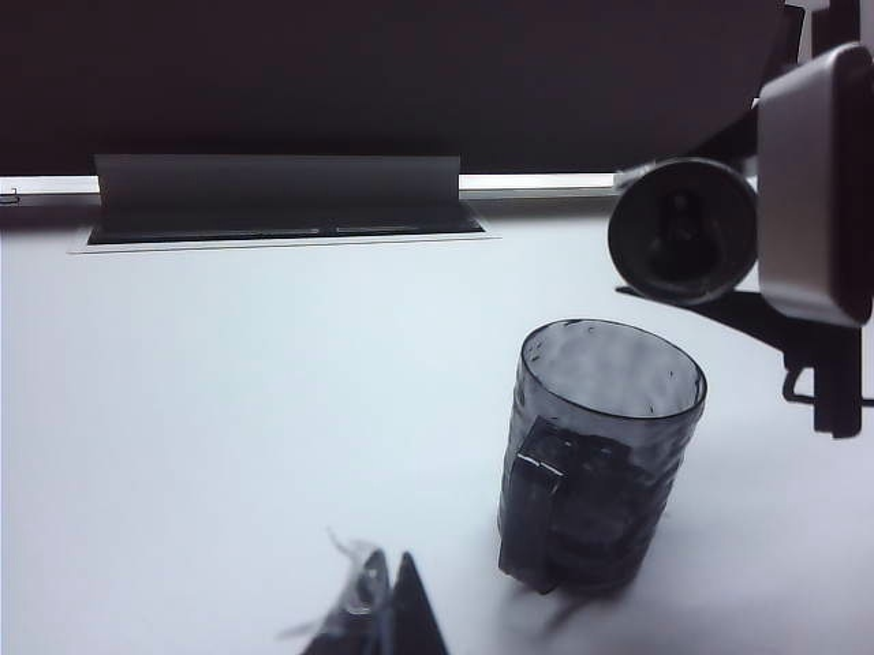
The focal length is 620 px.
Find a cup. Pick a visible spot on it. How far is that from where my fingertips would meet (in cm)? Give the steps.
Where the fingertips would meet: at (388, 577), depth: about 9.5 cm
Cup: at (608, 396), depth: about 30.3 cm
Ahead = object depth - fingertip depth = 30.3 - 9.5 = 20.8 cm
Right of the fingertips: about 8.7 cm
Down from the fingertips: about -0.5 cm
Distance = sqrt(ahead^2 + right^2 + down^2) = sqrt(20.8^2 + 8.7^2 + (-0.5)^2) = 22.6 cm
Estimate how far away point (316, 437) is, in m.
0.348
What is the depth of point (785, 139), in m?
0.168
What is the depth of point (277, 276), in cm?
52.1
